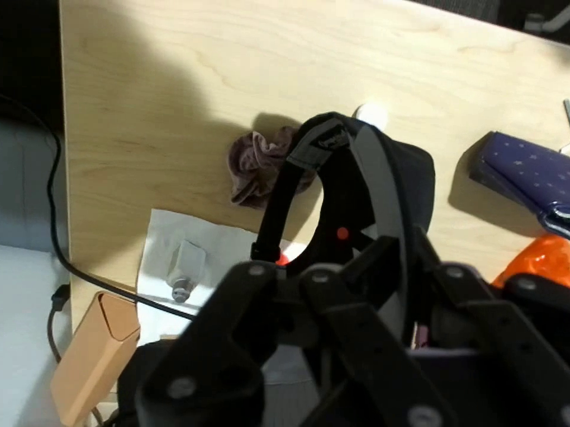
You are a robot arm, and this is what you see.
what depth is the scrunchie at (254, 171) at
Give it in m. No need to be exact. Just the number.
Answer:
0.44
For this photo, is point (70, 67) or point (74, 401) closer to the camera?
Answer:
point (70, 67)
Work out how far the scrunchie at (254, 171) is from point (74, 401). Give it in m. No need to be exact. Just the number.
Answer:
0.35
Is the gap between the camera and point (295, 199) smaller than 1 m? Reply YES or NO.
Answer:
YES
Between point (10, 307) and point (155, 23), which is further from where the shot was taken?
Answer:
point (10, 307)
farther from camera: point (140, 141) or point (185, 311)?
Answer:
point (185, 311)
